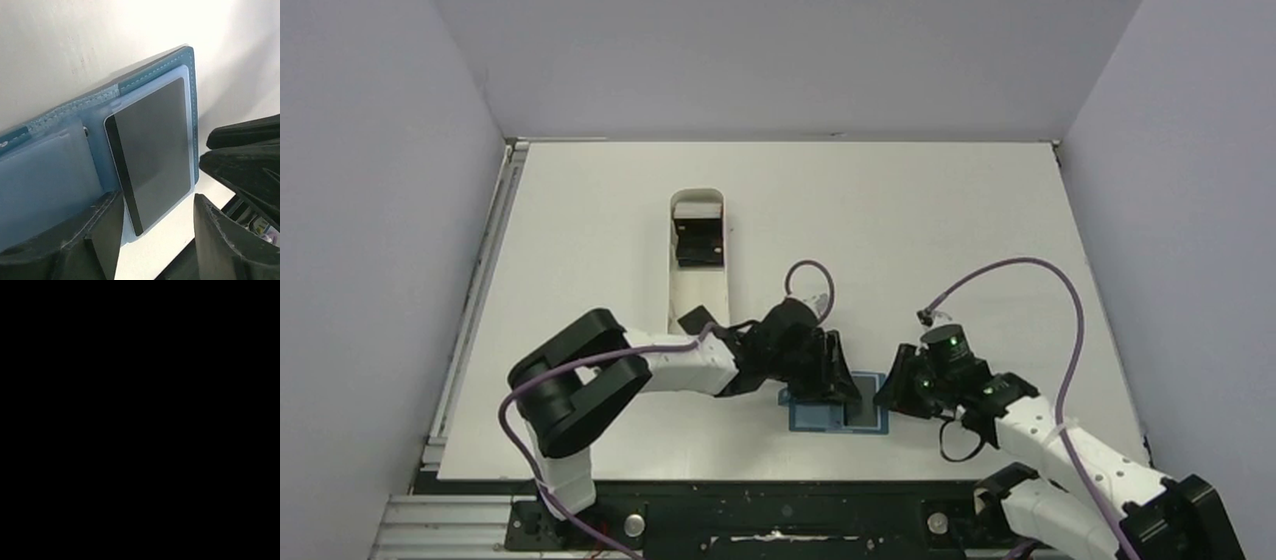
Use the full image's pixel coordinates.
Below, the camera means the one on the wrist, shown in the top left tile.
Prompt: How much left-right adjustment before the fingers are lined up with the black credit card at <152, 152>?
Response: left by 0.003 m

